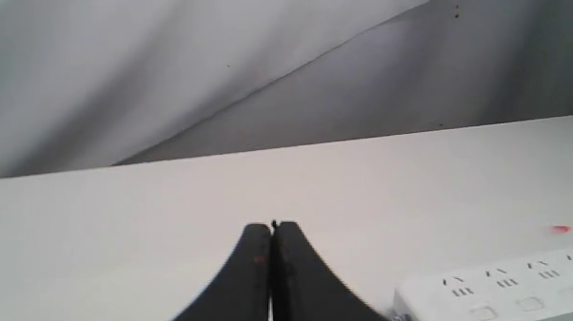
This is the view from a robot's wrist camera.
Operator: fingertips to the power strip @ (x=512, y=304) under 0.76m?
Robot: Yes.
